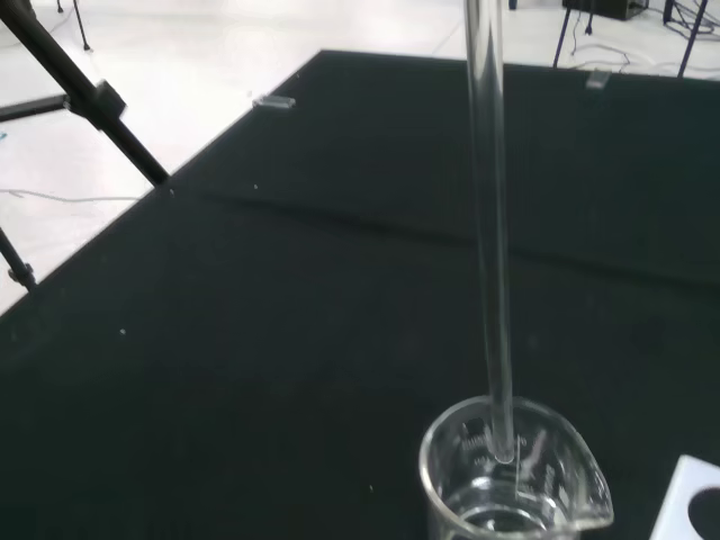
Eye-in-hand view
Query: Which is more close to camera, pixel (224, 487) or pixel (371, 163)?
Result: pixel (224, 487)
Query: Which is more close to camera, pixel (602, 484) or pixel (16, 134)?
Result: pixel (602, 484)
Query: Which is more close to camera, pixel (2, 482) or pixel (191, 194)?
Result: pixel (2, 482)
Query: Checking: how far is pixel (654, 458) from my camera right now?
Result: 37.7 centimetres
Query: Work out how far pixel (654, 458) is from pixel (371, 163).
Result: 36.9 centimetres
